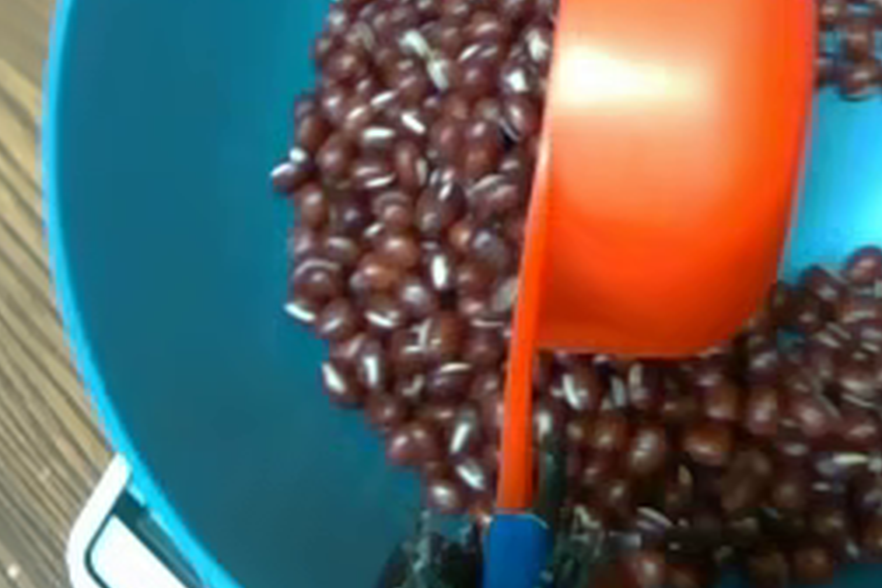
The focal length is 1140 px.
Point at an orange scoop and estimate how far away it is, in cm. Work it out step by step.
Pixel: (687, 5)
Endpoints: (536, 180), (789, 218)
Span in the image = √((789 − 536)² + (218 − 180)²) = 256 px
Physical span ≈ 2.9 cm
Distance from the camera = focal length × physical span / span in the image = 1140 × 2.9 / 256 = 12.9 cm
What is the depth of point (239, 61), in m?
0.188
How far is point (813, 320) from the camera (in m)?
0.172
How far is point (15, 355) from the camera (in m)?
0.274
